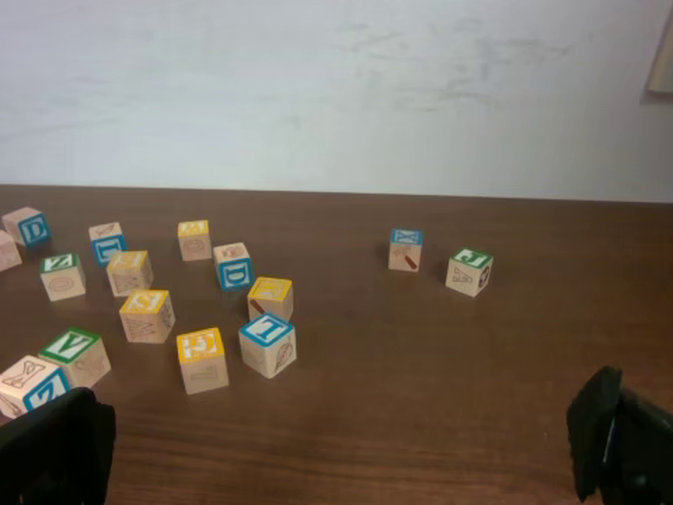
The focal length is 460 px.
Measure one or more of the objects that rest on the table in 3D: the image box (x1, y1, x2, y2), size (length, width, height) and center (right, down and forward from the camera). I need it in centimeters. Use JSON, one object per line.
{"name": "wooden alphabet block", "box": [177, 328, 229, 394], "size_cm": [3.0, 2.8, 3.1], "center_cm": [-9.6, 7.9, 32.6]}
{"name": "wooden alphabet block", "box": [240, 314, 297, 379], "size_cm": [3.2, 3.1, 3.1], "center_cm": [-5.1, 7.2, 34.0]}

